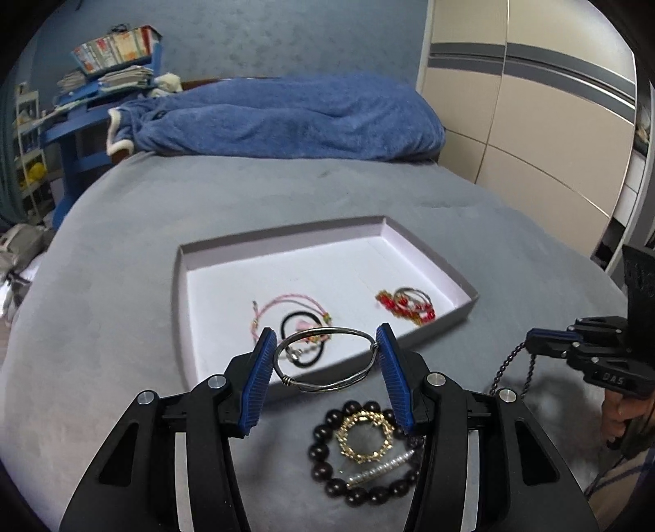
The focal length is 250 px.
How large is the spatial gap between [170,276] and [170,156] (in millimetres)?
706

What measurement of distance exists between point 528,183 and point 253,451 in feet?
5.119

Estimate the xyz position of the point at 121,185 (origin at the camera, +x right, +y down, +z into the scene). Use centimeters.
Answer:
(-50.2, -20.7, 43.6)

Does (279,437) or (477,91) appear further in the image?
(477,91)

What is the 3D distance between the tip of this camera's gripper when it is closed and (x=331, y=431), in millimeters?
79

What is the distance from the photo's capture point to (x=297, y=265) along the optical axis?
305mm

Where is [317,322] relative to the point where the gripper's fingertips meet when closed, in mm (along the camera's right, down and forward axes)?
(-10, 14, 107)

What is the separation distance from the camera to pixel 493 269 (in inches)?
14.51

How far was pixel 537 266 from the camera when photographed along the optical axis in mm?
398

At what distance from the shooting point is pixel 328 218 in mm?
428

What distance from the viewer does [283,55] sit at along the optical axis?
1.194m

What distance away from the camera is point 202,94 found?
84.9 cm

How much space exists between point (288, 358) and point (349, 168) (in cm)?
65.7

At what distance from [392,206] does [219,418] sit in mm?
520

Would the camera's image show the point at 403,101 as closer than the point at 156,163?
No

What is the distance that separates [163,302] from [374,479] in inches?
10.08

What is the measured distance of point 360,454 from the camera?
0.464ft

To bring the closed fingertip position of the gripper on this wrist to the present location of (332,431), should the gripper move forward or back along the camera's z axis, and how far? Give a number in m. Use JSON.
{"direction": "forward", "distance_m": 0.020}

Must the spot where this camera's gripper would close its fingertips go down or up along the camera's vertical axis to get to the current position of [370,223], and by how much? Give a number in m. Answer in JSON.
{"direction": "up", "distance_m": 0.105}

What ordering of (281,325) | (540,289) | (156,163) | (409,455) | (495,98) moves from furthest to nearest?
(495,98) > (156,163) > (540,289) > (281,325) > (409,455)

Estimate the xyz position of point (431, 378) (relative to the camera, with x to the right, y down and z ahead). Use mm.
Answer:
(36, 37, 76)

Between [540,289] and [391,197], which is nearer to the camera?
[540,289]

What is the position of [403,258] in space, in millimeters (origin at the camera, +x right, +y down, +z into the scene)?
(107, -18, 346)

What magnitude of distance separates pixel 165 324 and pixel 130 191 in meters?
0.446

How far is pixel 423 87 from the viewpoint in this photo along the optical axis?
61.62 inches

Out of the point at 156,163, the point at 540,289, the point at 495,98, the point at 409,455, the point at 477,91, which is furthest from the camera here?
the point at 477,91

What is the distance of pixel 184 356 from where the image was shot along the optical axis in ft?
0.539
